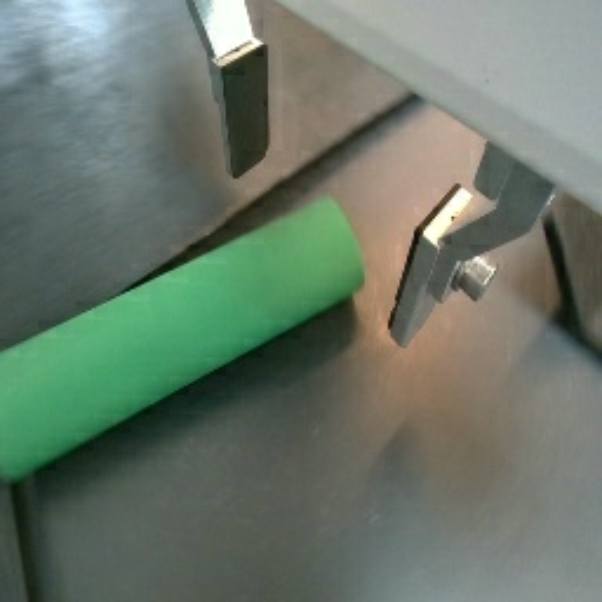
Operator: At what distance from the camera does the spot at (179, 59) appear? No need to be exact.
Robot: 20 centimetres
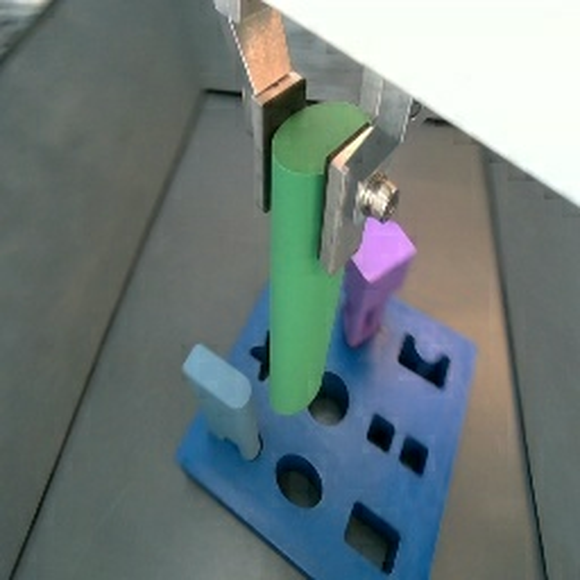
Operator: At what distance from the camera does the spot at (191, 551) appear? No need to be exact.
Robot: 34 centimetres
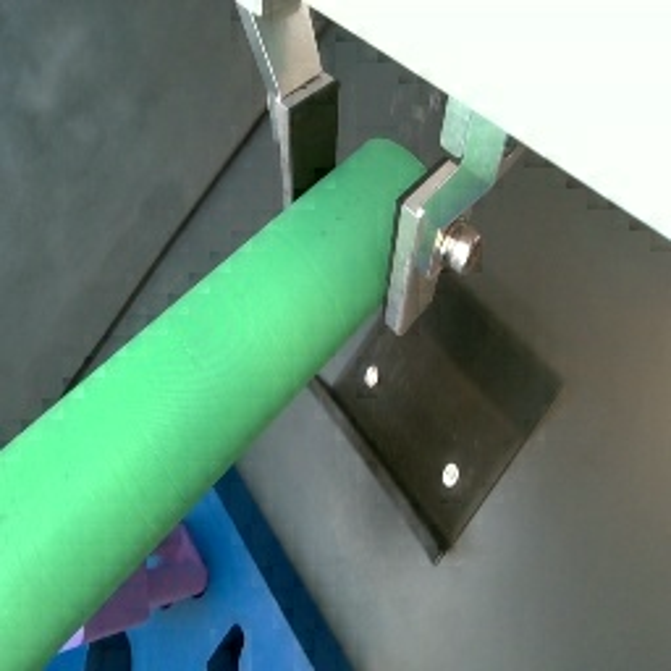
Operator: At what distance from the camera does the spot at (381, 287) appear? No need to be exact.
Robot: 15 centimetres
